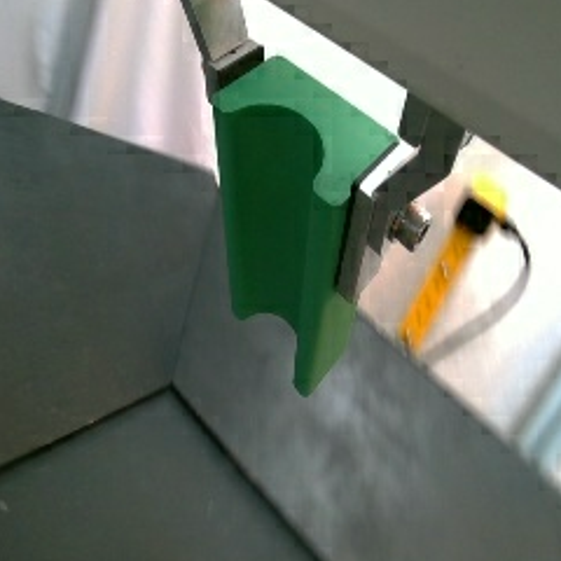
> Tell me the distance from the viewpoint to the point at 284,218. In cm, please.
I'd estimate 15.1 centimetres.
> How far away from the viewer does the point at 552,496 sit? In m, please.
That's 0.388 metres.
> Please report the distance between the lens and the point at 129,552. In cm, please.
That's 26.4 centimetres.
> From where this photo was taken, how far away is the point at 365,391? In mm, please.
It's roughly 421 millimetres from the lens.
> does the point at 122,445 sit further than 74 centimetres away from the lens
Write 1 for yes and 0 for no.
0
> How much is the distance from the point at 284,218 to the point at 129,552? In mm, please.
About 234 millimetres apart.
